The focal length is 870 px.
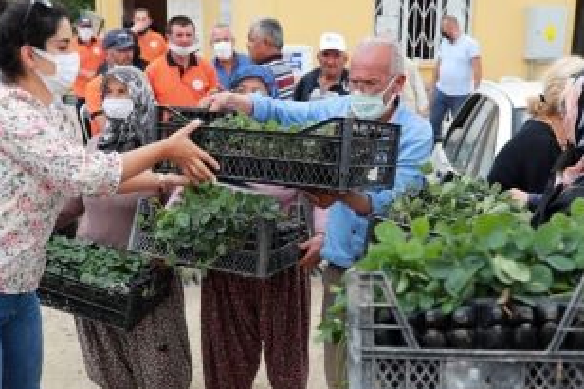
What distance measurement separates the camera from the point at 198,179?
309cm

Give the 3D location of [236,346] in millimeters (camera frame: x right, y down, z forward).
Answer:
(-278, 752, 4278)

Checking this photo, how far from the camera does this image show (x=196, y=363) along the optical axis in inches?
218

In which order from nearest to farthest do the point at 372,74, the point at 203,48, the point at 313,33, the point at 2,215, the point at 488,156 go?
the point at 2,215 < the point at 372,74 < the point at 488,156 < the point at 313,33 < the point at 203,48

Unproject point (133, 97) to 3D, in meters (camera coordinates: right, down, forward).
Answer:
(-0.76, -0.46, 4.20)

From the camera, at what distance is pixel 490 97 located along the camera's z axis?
19.3 ft

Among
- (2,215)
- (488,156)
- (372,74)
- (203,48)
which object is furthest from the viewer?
(203,48)

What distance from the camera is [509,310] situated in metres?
1.77

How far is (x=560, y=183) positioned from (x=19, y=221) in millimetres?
1819

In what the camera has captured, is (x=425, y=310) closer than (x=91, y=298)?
Yes

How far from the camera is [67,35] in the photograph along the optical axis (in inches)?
117

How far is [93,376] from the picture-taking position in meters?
4.54

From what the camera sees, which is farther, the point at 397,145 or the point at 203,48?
the point at 203,48

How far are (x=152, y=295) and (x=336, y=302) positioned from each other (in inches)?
90.1

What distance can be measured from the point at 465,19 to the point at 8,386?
1007cm

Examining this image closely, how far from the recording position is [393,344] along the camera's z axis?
181 centimetres

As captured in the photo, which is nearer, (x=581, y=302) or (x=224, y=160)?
(x=581, y=302)

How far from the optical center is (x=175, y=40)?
8.23 metres

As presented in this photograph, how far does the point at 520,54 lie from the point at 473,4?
0.96 m

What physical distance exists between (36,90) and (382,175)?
4.13 ft

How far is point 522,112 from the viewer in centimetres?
545

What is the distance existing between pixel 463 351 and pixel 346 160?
1.27 m

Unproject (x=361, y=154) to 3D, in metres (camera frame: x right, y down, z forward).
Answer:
(0.24, -0.14, 3.05)
